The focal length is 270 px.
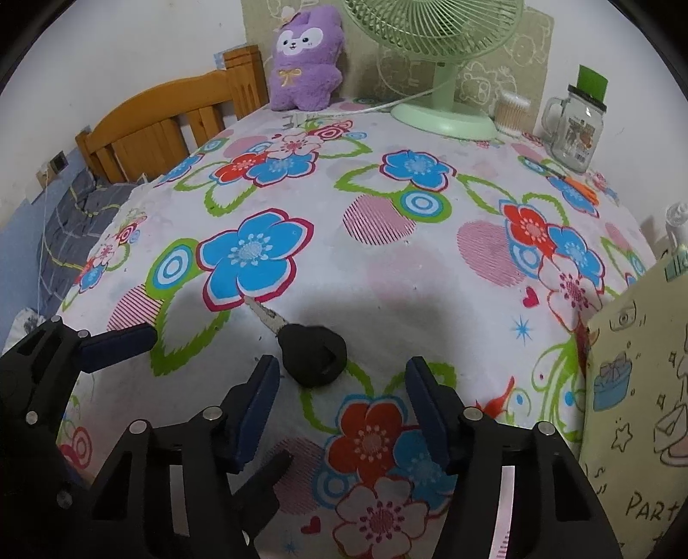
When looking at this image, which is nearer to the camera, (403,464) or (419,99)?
(403,464)

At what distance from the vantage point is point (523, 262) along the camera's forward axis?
16.0cm

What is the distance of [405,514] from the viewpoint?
0.273 ft

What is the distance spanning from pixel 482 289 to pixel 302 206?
0.146m

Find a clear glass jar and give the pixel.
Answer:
[576,133]

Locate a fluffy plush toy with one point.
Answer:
[308,65]

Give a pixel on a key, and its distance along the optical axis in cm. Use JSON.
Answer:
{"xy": [310, 353], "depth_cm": 12.5}

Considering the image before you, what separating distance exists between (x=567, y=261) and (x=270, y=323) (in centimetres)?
23.1

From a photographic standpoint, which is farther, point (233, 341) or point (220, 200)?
point (220, 200)

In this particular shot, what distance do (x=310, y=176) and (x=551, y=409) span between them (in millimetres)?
258

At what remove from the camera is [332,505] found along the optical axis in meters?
0.088

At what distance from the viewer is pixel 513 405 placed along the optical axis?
0.107 metres

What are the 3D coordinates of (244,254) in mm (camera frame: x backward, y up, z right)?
(-174, 28, -67)

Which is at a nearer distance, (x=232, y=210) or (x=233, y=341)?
(x=233, y=341)

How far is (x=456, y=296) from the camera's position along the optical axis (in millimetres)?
146

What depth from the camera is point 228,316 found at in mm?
146

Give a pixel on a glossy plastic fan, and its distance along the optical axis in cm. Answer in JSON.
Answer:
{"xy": [443, 112], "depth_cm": 30.0}

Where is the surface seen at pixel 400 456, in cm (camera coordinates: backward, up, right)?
(-10.0, -7.2, 2.6)

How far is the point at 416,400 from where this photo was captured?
97 millimetres

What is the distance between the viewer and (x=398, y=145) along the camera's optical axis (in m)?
0.265

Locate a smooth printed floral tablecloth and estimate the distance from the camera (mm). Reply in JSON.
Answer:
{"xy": [387, 267], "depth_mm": 160}

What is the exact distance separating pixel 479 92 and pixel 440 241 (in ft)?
1.379
